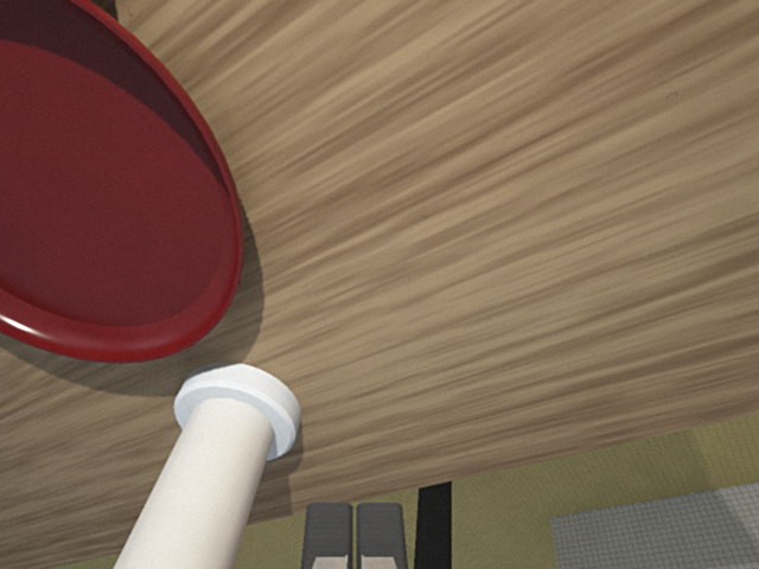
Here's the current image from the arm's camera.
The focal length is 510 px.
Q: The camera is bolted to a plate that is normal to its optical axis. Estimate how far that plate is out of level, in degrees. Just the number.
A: 37
